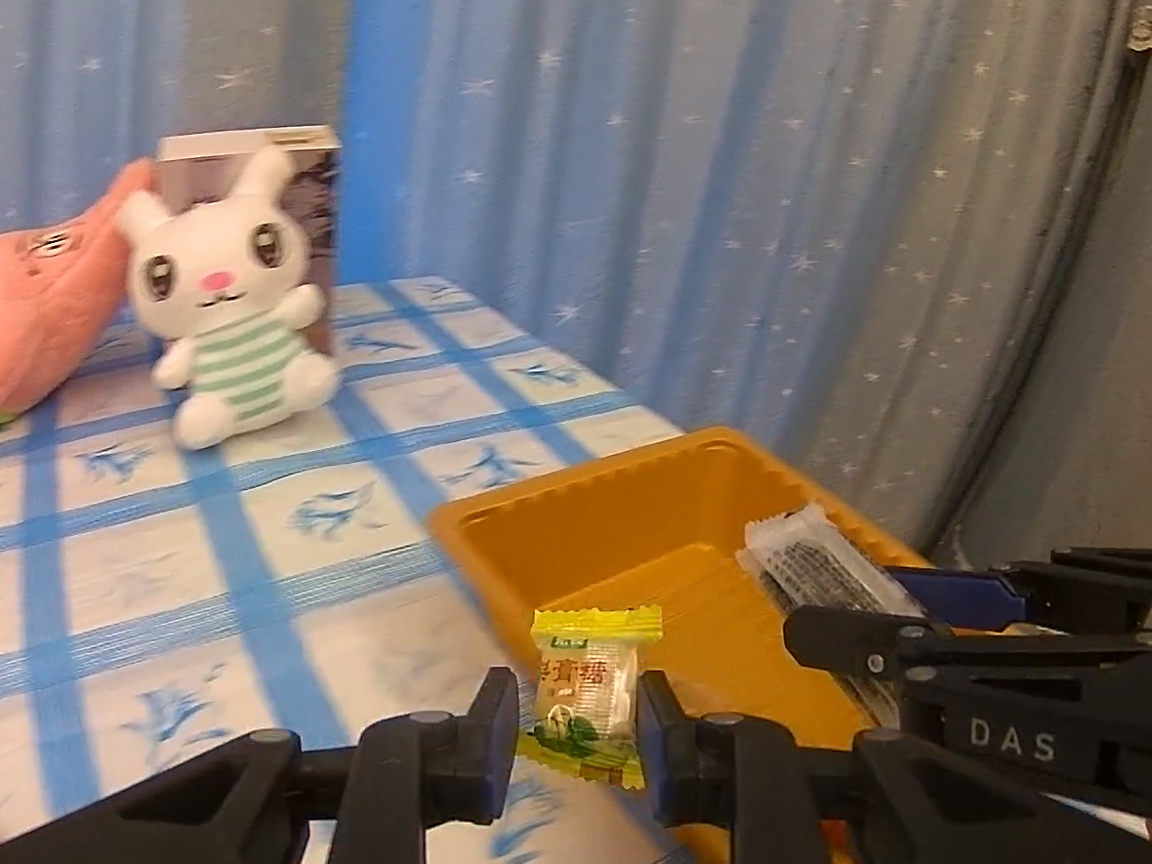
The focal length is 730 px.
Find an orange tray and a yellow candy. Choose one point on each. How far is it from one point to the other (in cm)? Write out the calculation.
Orange tray: pixel (600, 517), depth ≈ 39.0 cm
Yellow candy: pixel (591, 693), depth ≈ 15.4 cm
Gap in the image plane ≈ 3.6 cm
Depth gap = 39.0 - 15.4 = 23.6 cm
Straight-line distance = √(gap in the image plane² + depth gap²) = √(3.6² + 23.6²) = 23.9 cm
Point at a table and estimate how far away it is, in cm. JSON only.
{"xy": [112, 576], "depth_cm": 33.3}
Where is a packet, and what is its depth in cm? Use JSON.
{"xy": [825, 566], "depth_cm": 21.9}
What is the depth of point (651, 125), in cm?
73.0
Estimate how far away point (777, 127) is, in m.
0.81
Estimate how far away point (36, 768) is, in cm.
23.6
